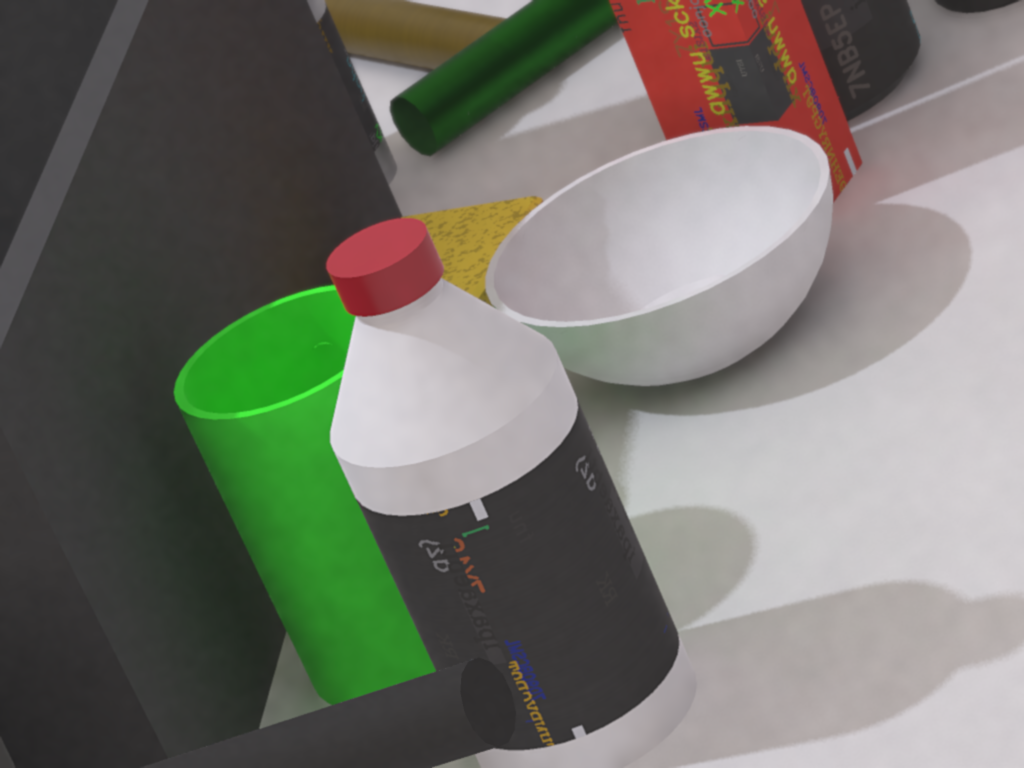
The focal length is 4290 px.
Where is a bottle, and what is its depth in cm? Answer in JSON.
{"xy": [499, 510], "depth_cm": 118.8}
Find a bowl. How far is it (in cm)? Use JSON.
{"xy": [670, 251], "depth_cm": 146.6}
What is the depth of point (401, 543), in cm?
120.1
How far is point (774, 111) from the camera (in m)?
1.453
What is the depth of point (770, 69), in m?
1.452
